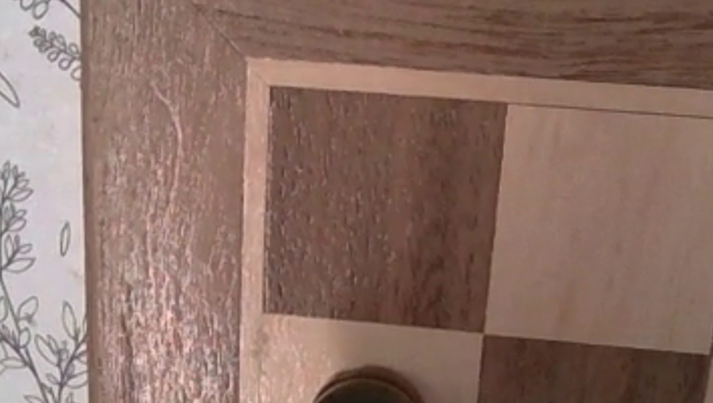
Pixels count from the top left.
Weighing the spot at pixel (51, 3) against the spot at pixel (327, 142) for camera distance, the nearer is the spot at pixel (327, 142).
Relative to the spot at pixel (593, 275), the spot at pixel (55, 81) is further back by 2.8 centimetres.
Going straight from the spot at pixel (593, 275) to the spot at pixel (55, 81) covers 8.8 centimetres.
Judging by eye, the spot at pixel (160, 125) is 11.4 centimetres from the camera.
Measured in 3D, the distance from the spot at pixel (194, 3) to the spot at pixel (160, 125) is 1.6 centimetres.
The depth of the spot at pixel (194, 3) is 11.0 centimetres.
The distance between the lens and the spot at pixel (601, 87) is 10.6 centimetres.
Straight-line distance, the spot at pixel (327, 142) to the spot at pixel (601, 87): 3.5 centimetres.
